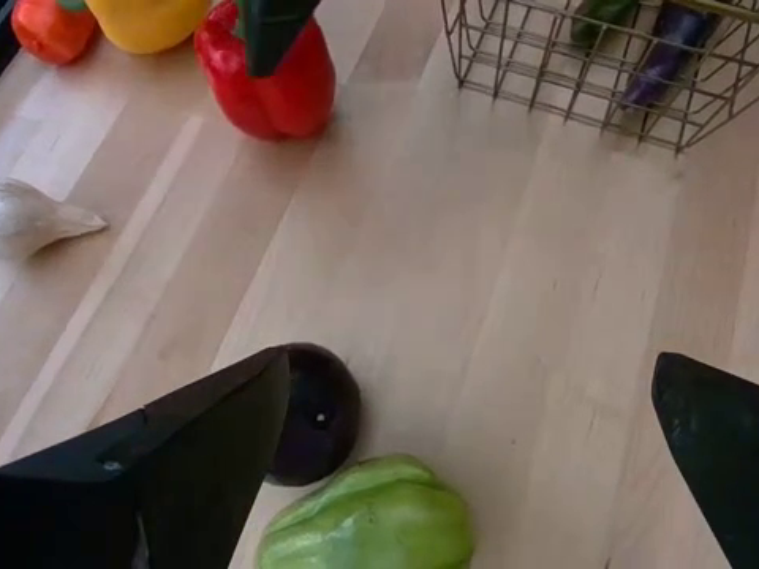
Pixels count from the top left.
After rotating the image 360 degrees, does the garlic appear to the left of the yellow pepper near (144, 24)?
Yes
Someone faces the lens and wants the garlic. Starting from the green pepper near (386, 519), which way should they reach, their left or right?
Right
When the green pepper near (386, 519) is pulled away from the yellow pepper near (144, 24), which side of the green pepper near (386, 519) goes last, left or right?
Left
